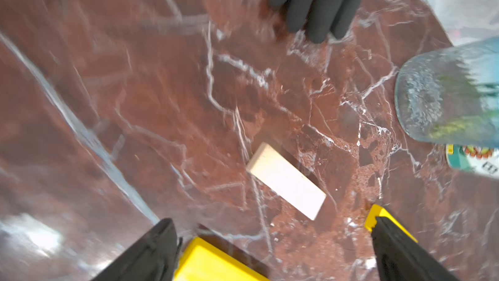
I'm the arm. In my wrist camera, how far is the yellow block at 210,273 above or below where I'm pointing? Answer: down by 10.3 centimetres
Please report the left/right offset of the yellow block at 210,273 from the gripper. Answer: left by 5.3 centimetres
